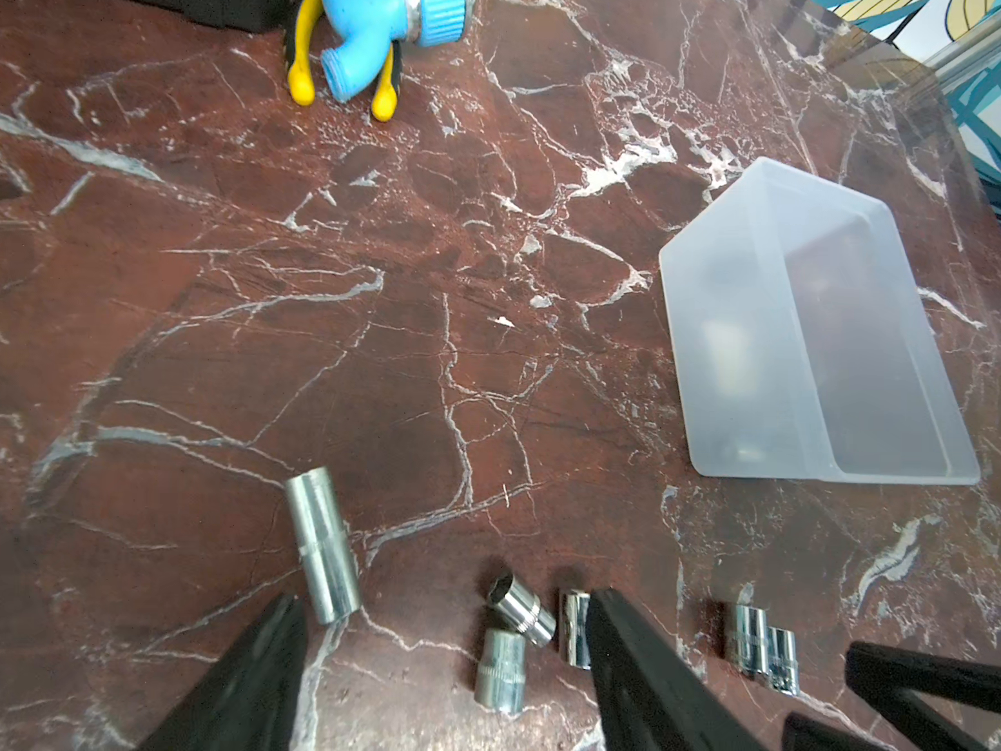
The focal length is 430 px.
Determine the physical width of the short socket @ (500, 668). (Unit: cm) A rough figure will do. Return JSON.
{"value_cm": 2}
